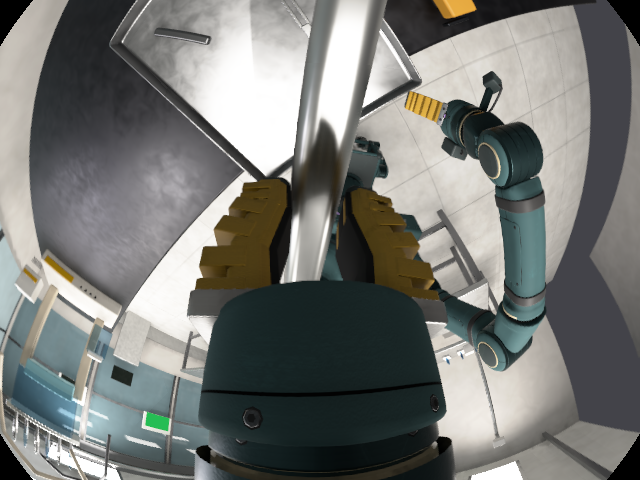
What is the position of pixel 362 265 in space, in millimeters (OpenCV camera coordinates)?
(16, 10, 85)

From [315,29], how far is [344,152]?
0.060 metres

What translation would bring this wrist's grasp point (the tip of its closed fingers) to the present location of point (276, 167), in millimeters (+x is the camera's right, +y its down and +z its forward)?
(-126, -202, 514)

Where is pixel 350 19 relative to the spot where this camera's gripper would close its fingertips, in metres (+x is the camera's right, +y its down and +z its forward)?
(0.014, -0.075, -0.060)

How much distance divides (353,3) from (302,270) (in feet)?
0.526

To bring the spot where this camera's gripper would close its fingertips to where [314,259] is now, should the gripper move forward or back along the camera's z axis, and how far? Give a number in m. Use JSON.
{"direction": "forward", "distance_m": 0.036}

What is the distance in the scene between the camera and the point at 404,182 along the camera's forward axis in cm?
164.3

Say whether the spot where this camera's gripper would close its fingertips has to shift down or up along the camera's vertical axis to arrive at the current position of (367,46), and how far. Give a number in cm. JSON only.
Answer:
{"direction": "up", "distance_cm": 6.7}

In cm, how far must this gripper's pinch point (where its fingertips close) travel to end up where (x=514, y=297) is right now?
30.4

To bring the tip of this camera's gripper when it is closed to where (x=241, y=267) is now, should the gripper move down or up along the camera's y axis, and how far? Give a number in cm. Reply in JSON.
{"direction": "down", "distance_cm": 2.0}

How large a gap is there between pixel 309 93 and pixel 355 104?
0.021m

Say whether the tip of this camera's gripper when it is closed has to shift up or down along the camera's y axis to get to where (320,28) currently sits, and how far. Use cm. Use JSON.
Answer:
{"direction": "up", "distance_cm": 7.3}

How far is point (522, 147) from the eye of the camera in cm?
15.3

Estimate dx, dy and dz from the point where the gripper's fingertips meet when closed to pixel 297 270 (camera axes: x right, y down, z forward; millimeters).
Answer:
(-14, 34, 44)

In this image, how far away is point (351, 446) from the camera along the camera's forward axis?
0.026 meters

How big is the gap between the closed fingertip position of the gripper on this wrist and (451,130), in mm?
285

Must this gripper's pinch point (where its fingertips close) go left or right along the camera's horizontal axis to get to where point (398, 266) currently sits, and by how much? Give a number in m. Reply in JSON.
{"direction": "right", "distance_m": 0.030}

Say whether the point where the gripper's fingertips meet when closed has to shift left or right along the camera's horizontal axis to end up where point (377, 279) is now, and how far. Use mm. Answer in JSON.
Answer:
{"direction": "right", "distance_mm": 22}

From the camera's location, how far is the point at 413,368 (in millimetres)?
37

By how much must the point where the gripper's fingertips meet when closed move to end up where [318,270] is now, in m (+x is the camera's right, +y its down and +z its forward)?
(0.001, 0.034, 0.047)
